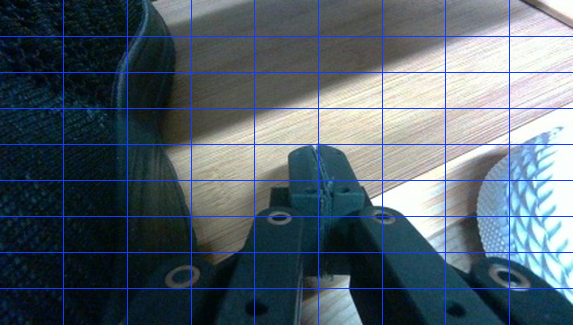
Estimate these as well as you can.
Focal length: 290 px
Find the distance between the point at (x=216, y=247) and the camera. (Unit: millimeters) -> approx. 105 mm
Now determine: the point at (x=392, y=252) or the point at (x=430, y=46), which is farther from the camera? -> the point at (x=430, y=46)
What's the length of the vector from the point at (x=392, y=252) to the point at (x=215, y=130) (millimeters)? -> approx. 99 mm
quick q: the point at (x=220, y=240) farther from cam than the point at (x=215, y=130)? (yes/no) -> no
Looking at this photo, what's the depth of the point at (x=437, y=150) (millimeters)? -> approx. 121 mm
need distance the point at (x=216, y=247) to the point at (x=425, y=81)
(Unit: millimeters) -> approx. 121 mm
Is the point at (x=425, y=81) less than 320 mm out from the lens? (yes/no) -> yes
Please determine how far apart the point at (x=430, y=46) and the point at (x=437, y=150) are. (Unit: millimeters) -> approx. 68 mm
